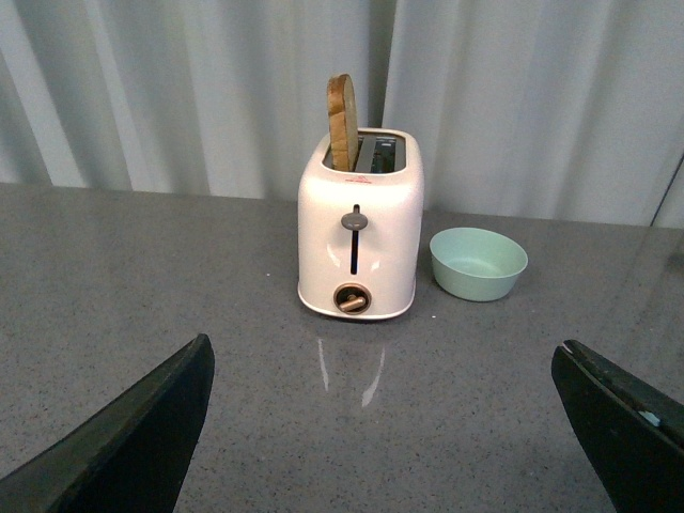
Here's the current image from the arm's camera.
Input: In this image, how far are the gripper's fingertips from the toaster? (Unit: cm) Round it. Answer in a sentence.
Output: The Euclidean distance from the gripper fingertips to the toaster is 29 centimetres.
